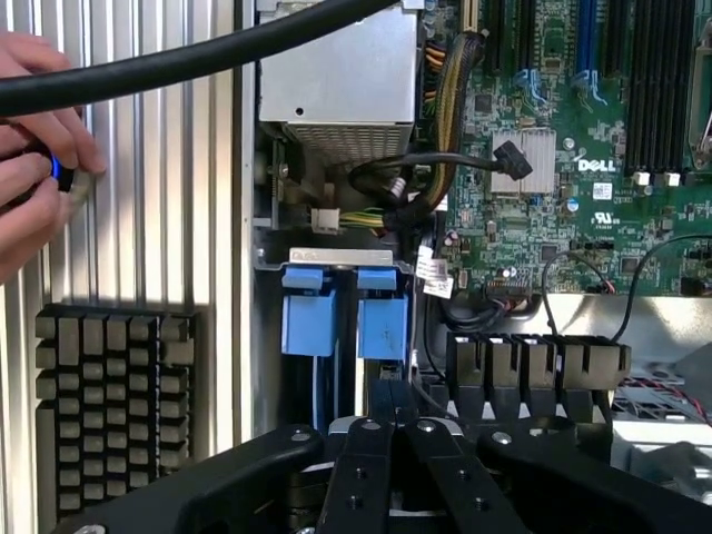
So how far is the disk seen at [384, 323] from the power supply seen at [334, 77] (centimeters)?
10.3 cm.
How much distance lies between the black ribbed block seen at [111, 411] and the motherboard seen at [577, 145], point to point (centimeters)?
40.0 cm.
Next, the distance between the spot at [160, 411] and the spot at [613, 120]. In centimeters, please.
39.6 cm.
